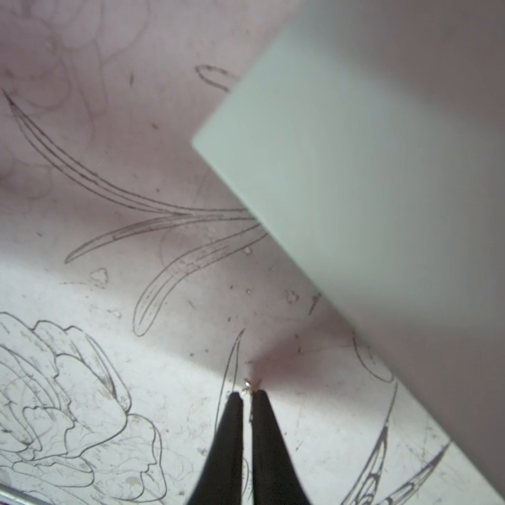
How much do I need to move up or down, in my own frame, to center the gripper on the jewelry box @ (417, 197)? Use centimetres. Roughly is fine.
up 8
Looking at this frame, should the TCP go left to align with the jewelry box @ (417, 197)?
no
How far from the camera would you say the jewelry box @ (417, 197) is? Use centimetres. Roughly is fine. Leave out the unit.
4
